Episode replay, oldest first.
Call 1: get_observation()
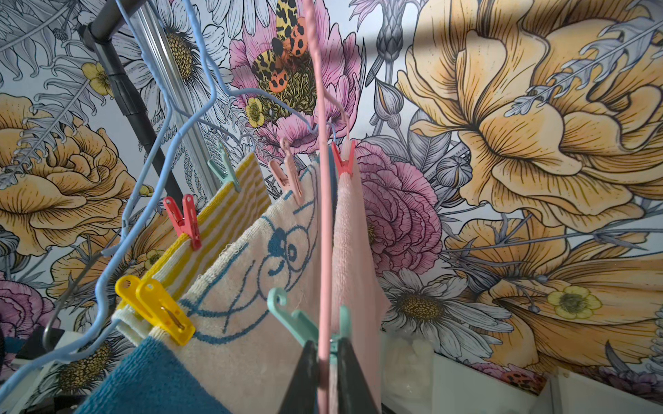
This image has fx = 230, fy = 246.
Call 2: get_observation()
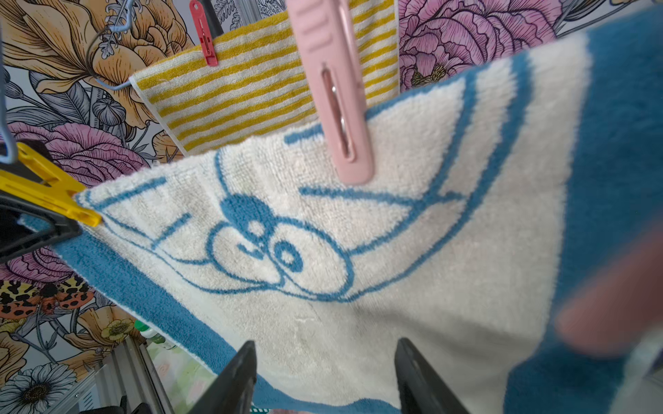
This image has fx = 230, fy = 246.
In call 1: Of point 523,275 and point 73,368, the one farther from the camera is point 73,368.
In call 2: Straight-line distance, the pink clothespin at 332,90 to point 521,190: 66mm.
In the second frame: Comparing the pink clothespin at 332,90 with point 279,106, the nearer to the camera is the pink clothespin at 332,90.
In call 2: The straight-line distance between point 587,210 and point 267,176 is 108mm.
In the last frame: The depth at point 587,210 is 69mm.
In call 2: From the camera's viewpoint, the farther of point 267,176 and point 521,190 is point 267,176.
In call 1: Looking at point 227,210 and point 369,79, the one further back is point 369,79.
